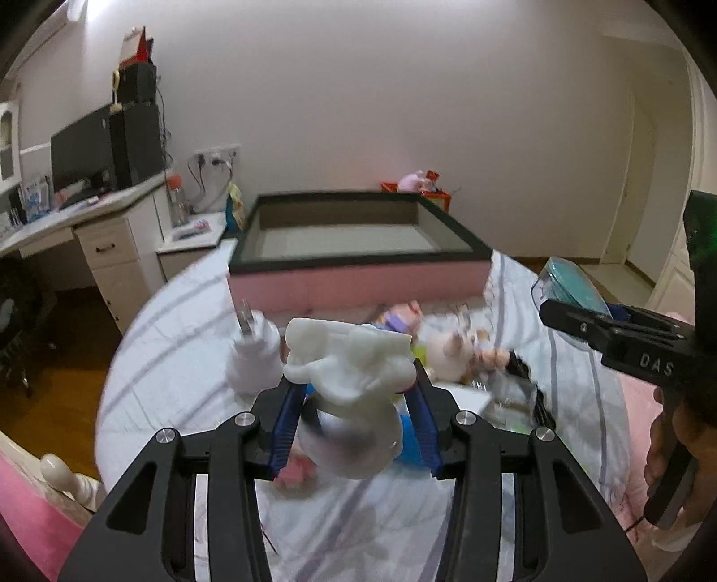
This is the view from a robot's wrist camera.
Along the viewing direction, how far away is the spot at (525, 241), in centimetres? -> 182.4 centimetres
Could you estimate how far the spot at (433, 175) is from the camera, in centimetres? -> 136.8 centimetres
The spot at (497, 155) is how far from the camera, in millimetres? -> 1383 millimetres
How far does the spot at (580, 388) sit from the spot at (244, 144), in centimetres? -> 144.0 centimetres
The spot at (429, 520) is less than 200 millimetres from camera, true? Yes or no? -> yes
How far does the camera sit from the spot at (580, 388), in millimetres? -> 181 millimetres
